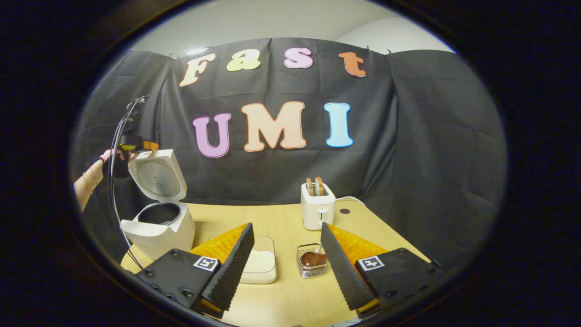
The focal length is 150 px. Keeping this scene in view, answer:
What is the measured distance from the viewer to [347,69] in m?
0.746

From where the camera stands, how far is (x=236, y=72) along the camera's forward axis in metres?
0.687

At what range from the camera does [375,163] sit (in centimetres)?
81.3

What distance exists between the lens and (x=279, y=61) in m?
0.703

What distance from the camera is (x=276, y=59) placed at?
27.30 inches

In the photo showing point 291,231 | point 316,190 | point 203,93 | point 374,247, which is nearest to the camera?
point 374,247

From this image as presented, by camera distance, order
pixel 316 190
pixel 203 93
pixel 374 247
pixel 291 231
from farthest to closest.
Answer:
1. pixel 203 93
2. pixel 316 190
3. pixel 291 231
4. pixel 374 247

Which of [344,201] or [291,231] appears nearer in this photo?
[291,231]

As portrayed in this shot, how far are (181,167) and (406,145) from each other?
59.42 inches

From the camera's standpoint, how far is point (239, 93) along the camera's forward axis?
72.4cm

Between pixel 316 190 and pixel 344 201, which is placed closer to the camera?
pixel 316 190

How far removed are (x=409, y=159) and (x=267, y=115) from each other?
0.943m

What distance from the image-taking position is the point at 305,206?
54.7cm

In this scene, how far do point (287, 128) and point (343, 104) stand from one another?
1.315ft

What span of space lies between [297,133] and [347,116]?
1.131 ft

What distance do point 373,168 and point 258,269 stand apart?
0.863 meters

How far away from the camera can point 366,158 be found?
0.818 meters

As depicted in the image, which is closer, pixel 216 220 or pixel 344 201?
pixel 216 220

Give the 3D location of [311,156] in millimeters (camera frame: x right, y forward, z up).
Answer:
(123, 831, 65)

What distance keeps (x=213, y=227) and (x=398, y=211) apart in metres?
1.109

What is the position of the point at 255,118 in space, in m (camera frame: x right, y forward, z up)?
(-0.196, 0.765, 0.312)

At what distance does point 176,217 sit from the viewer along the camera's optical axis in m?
0.338

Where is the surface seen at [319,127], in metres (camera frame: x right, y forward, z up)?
(0.172, 0.810, 0.259)
